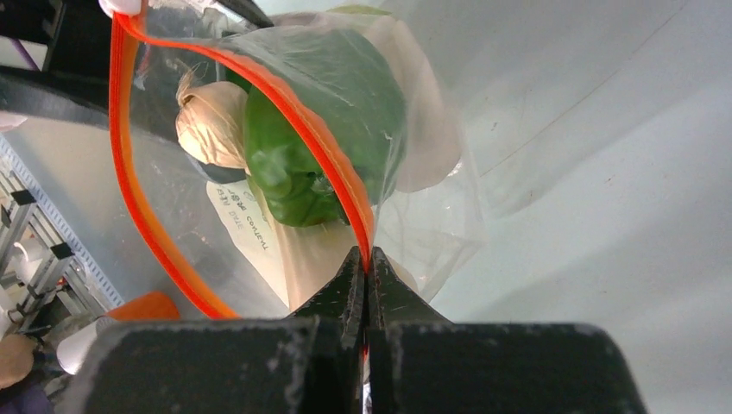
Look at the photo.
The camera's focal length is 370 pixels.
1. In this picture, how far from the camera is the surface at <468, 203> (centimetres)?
Maybe 36.5 centimetres.
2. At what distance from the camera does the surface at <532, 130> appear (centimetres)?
Estimated at 32.5 centimetres.
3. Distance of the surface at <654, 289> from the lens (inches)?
The depth is 12.6 inches.
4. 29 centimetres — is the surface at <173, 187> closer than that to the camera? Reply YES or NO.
NO
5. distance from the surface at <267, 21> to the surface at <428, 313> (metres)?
Around 0.181 metres, point to point.
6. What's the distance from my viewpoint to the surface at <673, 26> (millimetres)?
Its depth is about 270 millimetres.
